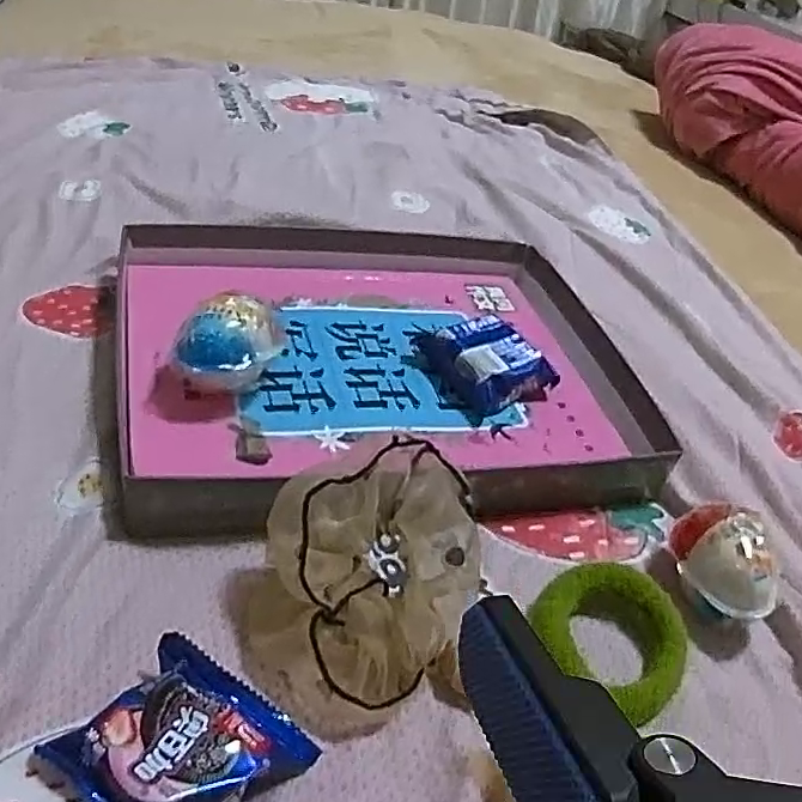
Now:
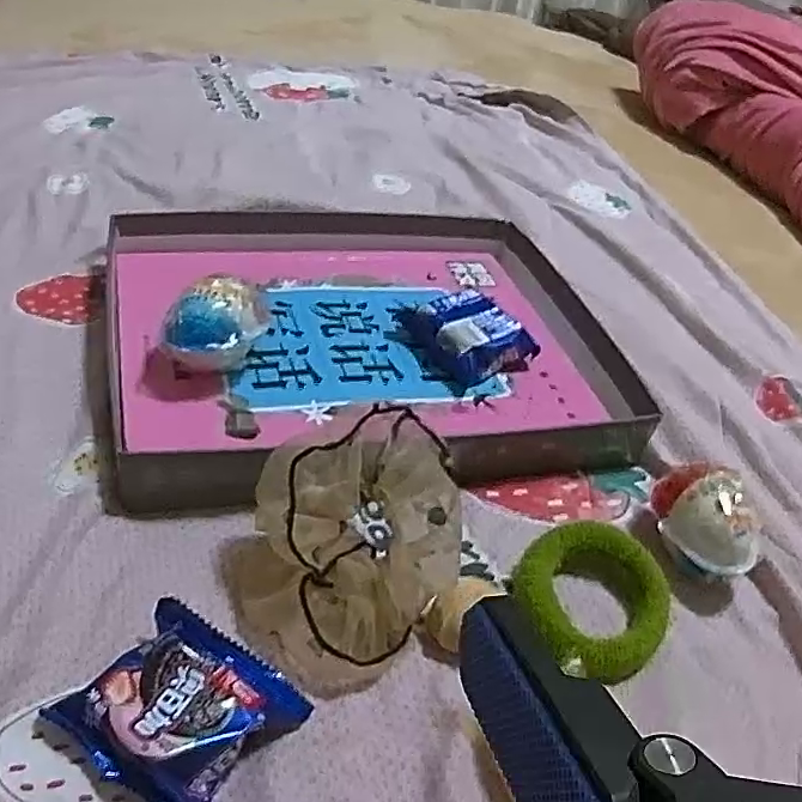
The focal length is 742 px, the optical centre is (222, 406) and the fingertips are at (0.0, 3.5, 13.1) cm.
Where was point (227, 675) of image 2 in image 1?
[231, 716]
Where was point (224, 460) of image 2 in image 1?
[234, 486]
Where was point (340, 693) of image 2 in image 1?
[348, 737]
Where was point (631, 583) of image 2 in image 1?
[648, 627]
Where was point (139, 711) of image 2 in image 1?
[139, 753]
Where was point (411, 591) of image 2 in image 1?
[424, 632]
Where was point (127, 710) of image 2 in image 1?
[127, 752]
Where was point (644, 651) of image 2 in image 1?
[660, 698]
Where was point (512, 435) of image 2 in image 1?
[530, 468]
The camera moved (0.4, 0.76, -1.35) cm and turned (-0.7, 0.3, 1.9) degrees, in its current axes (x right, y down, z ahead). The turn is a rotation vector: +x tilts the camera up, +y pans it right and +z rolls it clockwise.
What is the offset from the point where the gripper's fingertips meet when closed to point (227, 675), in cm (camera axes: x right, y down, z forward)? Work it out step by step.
In image 1: (231, 716)
Lens distortion: too large to triangulate
Depth ~ 25.3 cm
Right of the camera ~ 0.1 cm
Down from the camera ~ 9.6 cm
From the fingertips = (right, down, depth) - fingertips = (0.1, 9.6, 25.3) - (0.0, 3.5, 13.1) = (0.1, 6.1, 12.2) cm
Would closing now pinch that exact spot? no
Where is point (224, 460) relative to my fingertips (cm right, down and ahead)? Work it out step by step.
In image 1: (234, 486)
Lens distortion: too large to triangulate
Depth ~ 33.5 cm
Right of the camera = (x - centre x) * depth / focal length = (224 - 222) * 33.5 / 742 = 0.1 cm
Down from the camera = (y - centre y) * depth / focal length = (460 - 406) * 33.5 / 742 = 2.4 cm
From the fingertips = (right, down, depth) - fingertips = (0.1, 2.4, 33.5) - (0.0, 3.5, 13.1) = (0.1, -1.1, 20.4) cm
Would closing now pinch that exact spot? no
